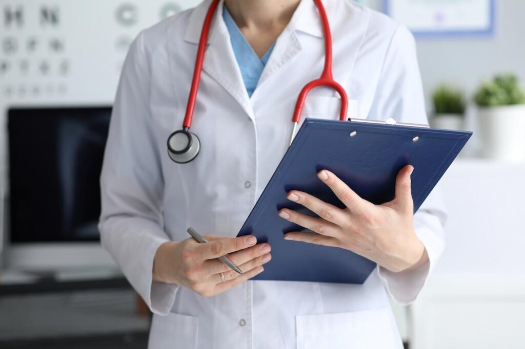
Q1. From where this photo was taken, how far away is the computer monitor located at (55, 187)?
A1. 272 cm.

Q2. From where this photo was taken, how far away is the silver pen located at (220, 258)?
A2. 128 cm.

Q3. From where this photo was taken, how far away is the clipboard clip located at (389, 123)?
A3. 117 cm.

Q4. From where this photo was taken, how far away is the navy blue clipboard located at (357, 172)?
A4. 121 cm.

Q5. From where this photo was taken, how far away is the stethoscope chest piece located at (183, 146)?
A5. 141 cm.

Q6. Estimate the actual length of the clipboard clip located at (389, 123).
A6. 11 cm.

